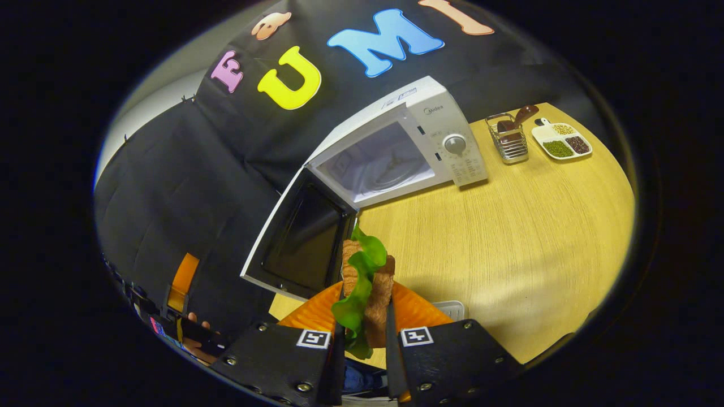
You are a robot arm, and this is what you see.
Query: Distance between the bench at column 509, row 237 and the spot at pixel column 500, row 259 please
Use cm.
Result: 4.7
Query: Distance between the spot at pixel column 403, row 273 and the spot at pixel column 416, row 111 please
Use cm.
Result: 33.9
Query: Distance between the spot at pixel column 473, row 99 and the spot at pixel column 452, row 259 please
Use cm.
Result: 60.4
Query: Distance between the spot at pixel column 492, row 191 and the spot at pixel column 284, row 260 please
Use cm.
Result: 43.3
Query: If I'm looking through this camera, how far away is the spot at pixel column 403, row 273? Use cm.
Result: 32.6
